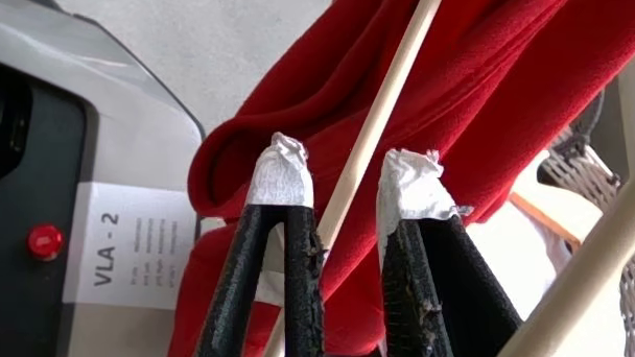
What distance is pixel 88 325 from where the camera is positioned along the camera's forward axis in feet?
1.727

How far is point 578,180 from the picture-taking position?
24.98 inches

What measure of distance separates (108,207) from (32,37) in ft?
0.572

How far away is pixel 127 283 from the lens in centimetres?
54.4

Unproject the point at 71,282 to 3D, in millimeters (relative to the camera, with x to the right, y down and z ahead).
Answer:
(-196, 83, 535)

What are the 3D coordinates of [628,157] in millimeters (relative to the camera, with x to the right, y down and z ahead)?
(447, -30, 997)

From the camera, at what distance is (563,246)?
592 mm

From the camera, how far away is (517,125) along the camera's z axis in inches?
6.26

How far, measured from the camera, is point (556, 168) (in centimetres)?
64.2

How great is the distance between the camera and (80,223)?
552 millimetres

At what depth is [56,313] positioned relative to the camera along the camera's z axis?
1.727ft

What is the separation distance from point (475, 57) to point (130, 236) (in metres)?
0.464

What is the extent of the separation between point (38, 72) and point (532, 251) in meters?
0.454

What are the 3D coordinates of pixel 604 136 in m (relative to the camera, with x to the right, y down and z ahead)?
(0.435, -0.064, 1.049)

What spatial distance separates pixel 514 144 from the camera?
0.528 ft

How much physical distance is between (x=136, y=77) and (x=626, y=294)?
48.5cm
